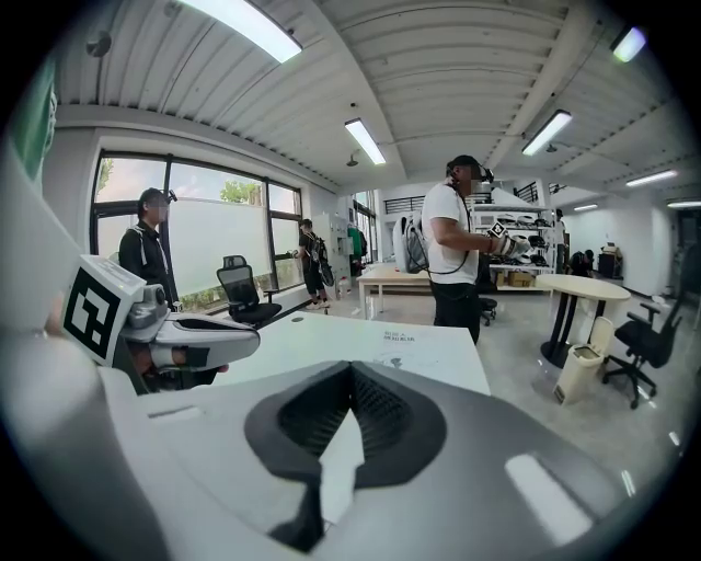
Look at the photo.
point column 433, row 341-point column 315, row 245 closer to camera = Point column 433, row 341
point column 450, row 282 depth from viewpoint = 81 centimeters
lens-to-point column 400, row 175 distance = 342 centimeters
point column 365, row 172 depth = 338 centimeters
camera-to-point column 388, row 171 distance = 334 centimeters
